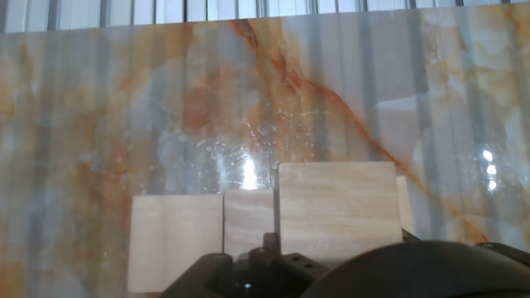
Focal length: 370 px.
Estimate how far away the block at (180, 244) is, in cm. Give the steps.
True size: about 5.8 cm
Opposite edges: (130, 244), (222, 244)
Apparent size = 222 - 130 = 92 px
Distance = focal length * true size / apparent size = 370 * 5.8 / 92 = 23.3 cm
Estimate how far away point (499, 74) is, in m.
0.33
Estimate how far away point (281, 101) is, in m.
0.32
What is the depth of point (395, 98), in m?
0.32
